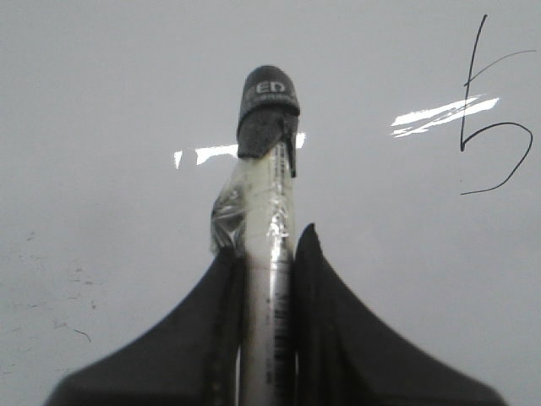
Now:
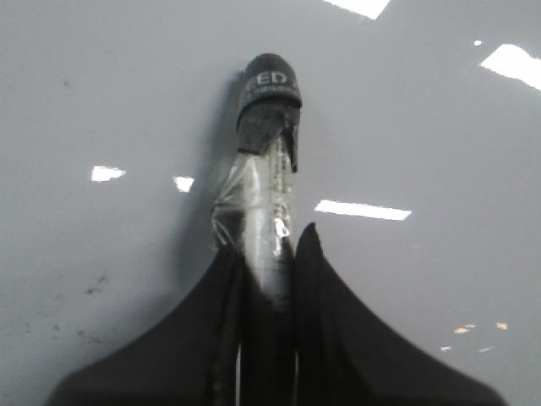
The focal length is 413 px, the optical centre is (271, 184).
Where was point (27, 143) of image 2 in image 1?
out of view
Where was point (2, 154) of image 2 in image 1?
out of view
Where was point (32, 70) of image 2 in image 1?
out of view
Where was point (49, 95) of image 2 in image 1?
out of view
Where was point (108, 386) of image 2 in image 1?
on the gripper
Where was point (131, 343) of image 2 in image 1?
on the gripper
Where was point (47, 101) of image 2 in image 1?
out of view
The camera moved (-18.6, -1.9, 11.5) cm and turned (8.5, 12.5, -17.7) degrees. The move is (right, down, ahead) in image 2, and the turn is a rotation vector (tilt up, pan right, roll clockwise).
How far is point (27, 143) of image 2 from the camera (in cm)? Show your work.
Same point in image 1: out of view, so can't triangulate
Estimated depth: about 12.3 cm
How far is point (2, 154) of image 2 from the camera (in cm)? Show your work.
Same point in image 1: out of view, so can't triangulate
Estimated depth: about 12.0 cm
